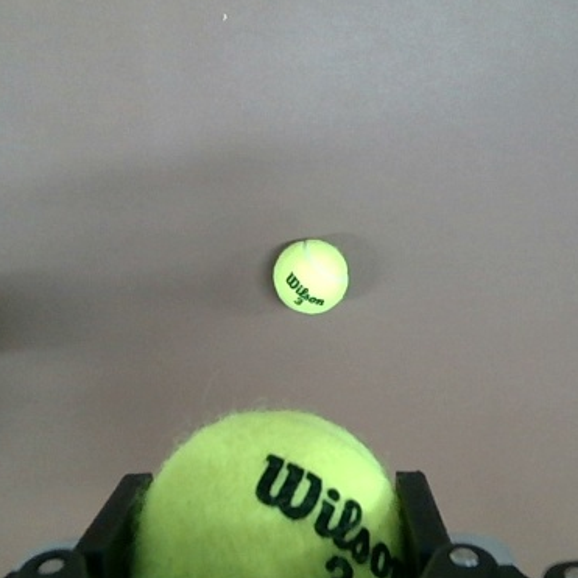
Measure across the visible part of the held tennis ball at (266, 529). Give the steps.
True span ≈ 5.7 cm
Edge pixels: (137, 529), (401, 529)
Span in the image = 401 - 137 = 264 px
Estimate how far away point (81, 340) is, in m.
0.594
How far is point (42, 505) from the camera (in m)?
0.644
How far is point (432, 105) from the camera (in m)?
0.546
